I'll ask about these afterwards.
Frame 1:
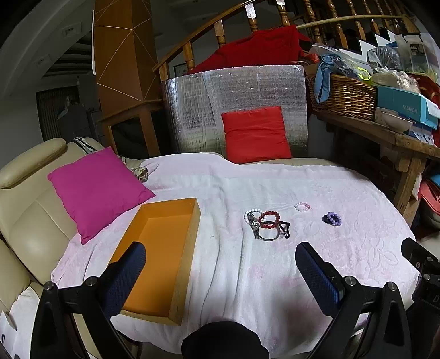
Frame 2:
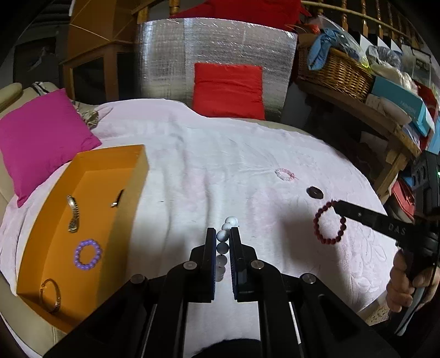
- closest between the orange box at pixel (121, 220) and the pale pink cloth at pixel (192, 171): orange box
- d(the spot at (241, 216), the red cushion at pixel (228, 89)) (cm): 77.8
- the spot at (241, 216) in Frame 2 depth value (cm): 29.2
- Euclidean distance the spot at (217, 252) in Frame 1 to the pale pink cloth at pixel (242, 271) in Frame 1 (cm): 8.9
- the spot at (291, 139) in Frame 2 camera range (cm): 57.1
